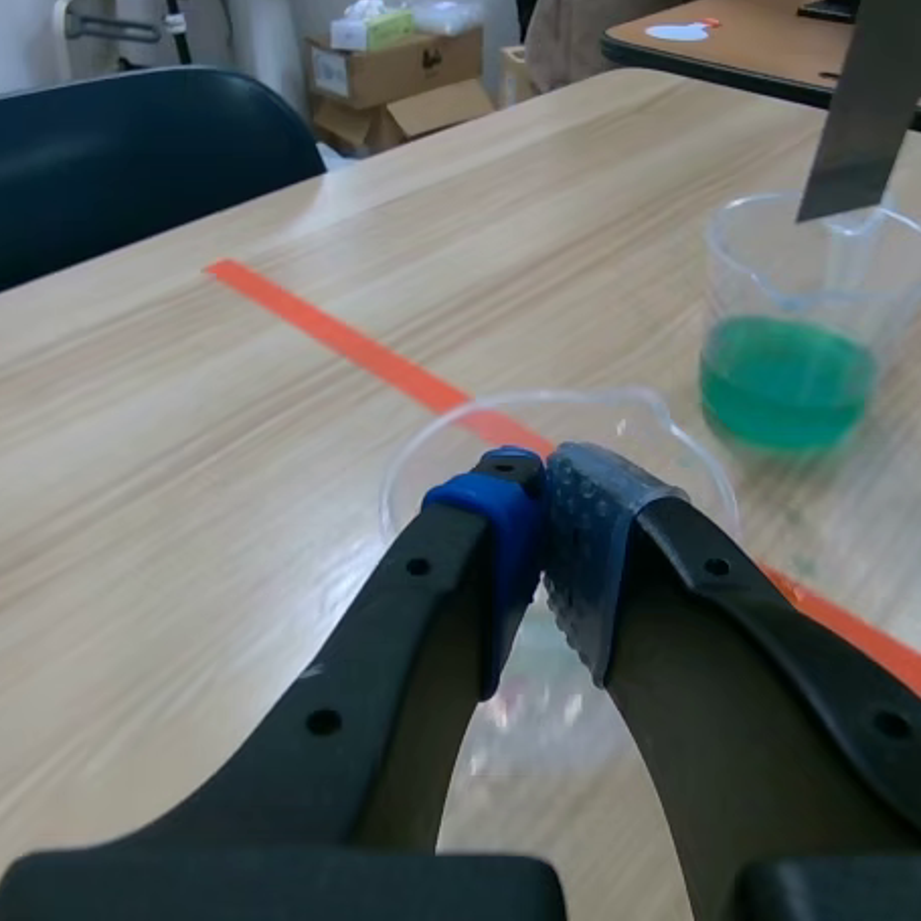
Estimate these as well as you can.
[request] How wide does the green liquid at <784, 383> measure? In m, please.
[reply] approximately 0.071 m
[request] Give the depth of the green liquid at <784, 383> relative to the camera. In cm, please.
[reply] approximately 32.9 cm
